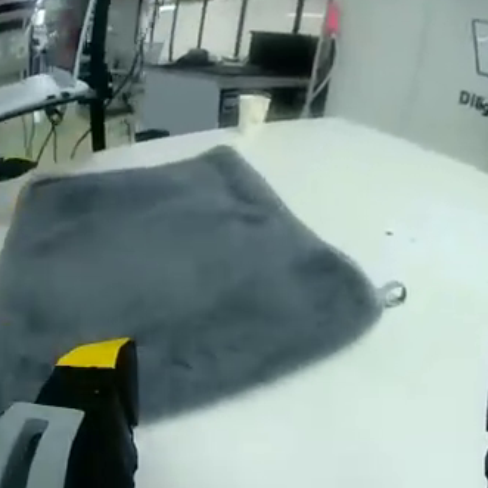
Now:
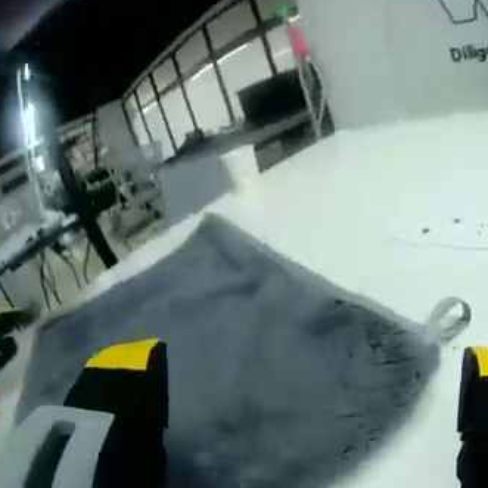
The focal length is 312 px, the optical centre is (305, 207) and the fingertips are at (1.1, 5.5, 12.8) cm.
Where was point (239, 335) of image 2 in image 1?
[242, 252]
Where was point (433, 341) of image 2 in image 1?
[380, 304]
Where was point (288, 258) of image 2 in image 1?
[288, 208]
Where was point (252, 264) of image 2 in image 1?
[263, 203]
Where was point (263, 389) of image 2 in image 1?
[255, 298]
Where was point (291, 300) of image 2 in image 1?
[290, 240]
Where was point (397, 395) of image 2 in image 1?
[352, 327]
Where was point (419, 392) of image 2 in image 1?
[364, 331]
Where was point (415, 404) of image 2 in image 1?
[360, 336]
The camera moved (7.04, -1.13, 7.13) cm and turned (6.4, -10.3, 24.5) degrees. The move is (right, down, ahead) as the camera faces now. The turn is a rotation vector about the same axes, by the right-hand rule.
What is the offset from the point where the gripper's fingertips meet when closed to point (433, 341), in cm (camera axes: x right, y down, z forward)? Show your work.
Match in image 1: (380, 304)
Lens distortion: too large to triangulate
Depth ≈ 16.0 cm
Right of the camera ≈ 7.5 cm
Down from the camera ≈ 7.9 cm
Offset = (right, down, depth) − fingertips = (7.5, 7.9, 16.0) − (1.1, 5.5, 12.8) = (6.4, 2.4, 3.2) cm
Between the fingers? no
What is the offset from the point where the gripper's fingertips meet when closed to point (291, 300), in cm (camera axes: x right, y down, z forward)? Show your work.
Match in image 1: (290, 240)
Lens distortion: small
Corrected for the turn = (290, 240) rotated by (-6.4, 10.3, -24.5) degrees = (368, 267)
Shift in x = 368 − 291 = 77 px
Pixels from centre = 368 − 305 = 63 px
Depth = (focal length × move right − pixels from centre × move ahead) ÷ shift = (312 × 7.04 − 63 × 7.13) ÷ 77 = (2196.48 − 449.19) ÷ 77 = 1747.29 ÷ 77 = 22.7 cm
Right of the camera ≈ -1.1 cm
Down from the camera ≈ 7.0 cm
Offset = (right, down, depth) − fingertips = (-1.1, 7.0, 22.7) − (1.1, 5.5, 12.8) = (-2.2, 1.5, 9.9) cm
Between the fingers? no
